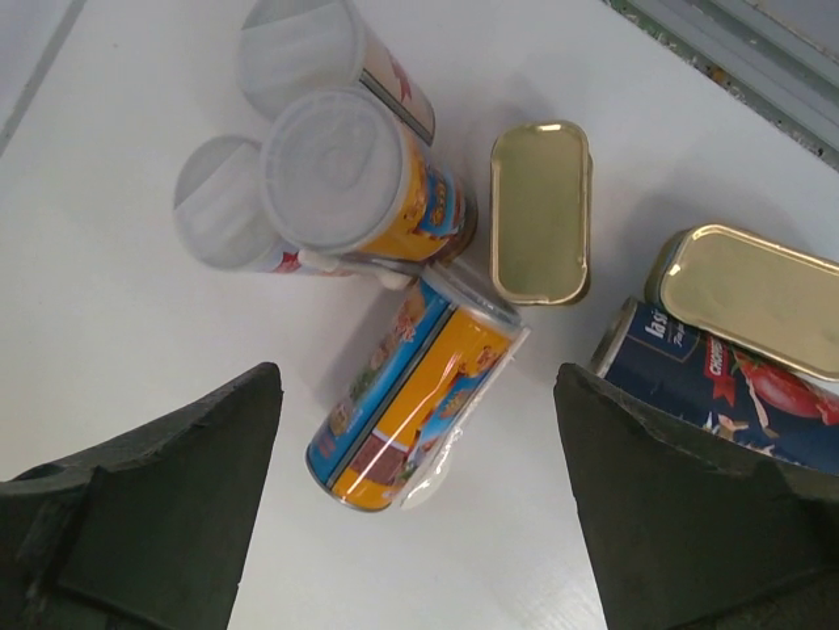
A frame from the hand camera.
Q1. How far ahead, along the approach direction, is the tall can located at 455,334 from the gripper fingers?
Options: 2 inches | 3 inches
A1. 3 inches

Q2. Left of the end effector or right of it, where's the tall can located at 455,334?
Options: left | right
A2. right

